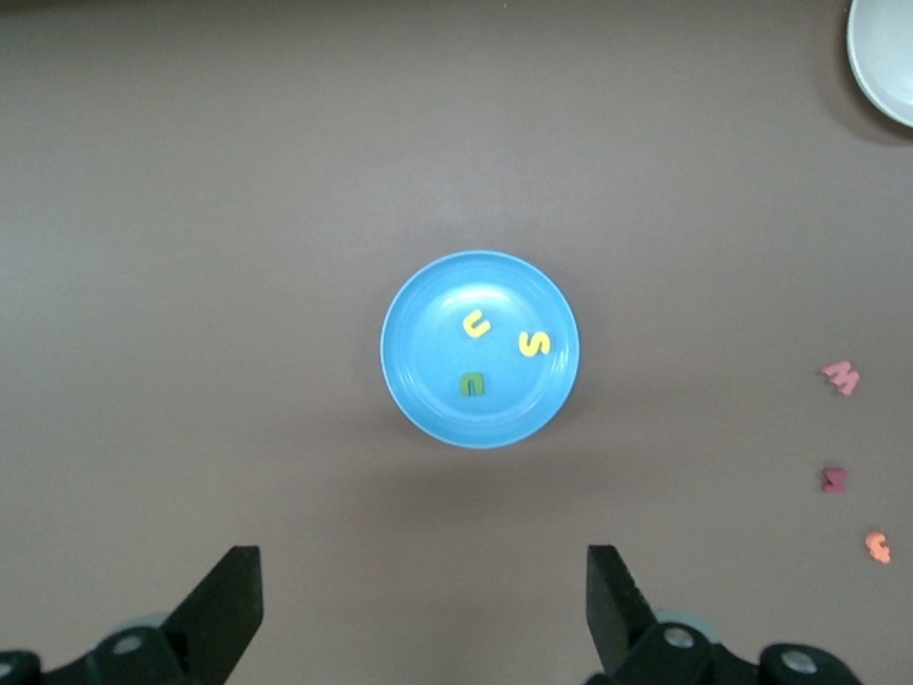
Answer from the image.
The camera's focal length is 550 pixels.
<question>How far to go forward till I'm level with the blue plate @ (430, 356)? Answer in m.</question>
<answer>The blue plate @ (430, 356): 0.405 meters.</answer>
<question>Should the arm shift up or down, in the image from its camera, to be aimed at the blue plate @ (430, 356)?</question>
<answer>Shift up.</answer>
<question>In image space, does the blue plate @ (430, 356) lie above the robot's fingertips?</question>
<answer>Yes.</answer>
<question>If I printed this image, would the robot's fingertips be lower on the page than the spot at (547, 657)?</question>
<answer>No.</answer>
